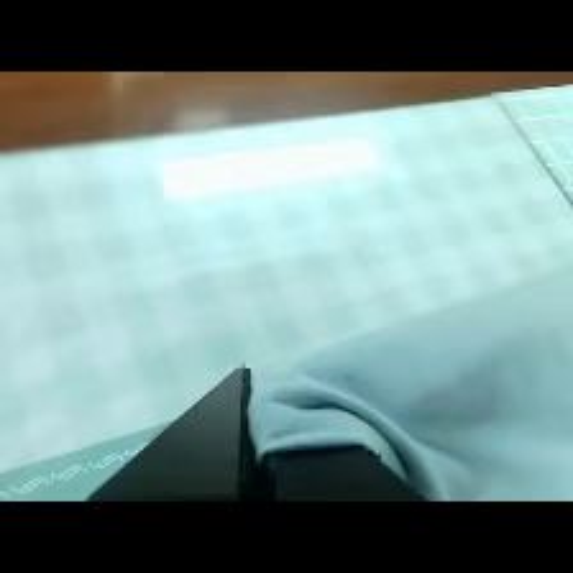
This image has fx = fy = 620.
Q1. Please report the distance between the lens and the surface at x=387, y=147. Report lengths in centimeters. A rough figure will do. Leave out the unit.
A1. 92

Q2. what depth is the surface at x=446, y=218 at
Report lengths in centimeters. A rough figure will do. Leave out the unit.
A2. 88

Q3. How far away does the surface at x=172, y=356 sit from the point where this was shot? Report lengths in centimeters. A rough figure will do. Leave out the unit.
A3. 66

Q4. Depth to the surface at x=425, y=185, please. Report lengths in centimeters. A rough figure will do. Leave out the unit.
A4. 90

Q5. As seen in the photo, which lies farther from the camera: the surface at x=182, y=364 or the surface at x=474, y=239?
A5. surface at x=474, y=239

